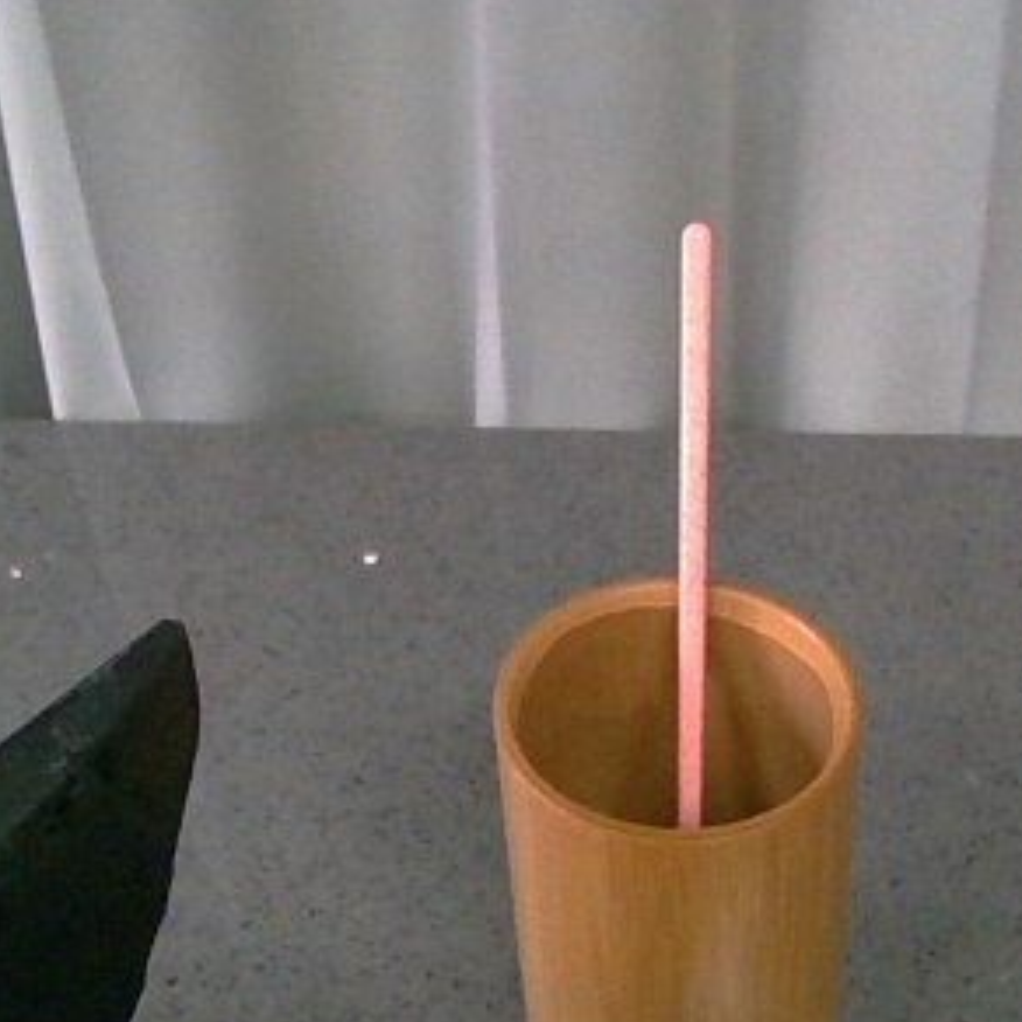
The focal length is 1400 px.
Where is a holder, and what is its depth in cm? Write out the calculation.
Location: (680, 964)
Opposite edges: (512, 875), (848, 875)
Size in the image = 848 − 512 = 336 px
Real size ≈ 7.5 cm
Distance from the camera = focal length × real size ÷ size in the image = 1400 × 7.5 ÷ 336 = 31.2 cm
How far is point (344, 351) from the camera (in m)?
0.679
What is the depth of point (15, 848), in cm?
7.6
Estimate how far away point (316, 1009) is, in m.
0.393
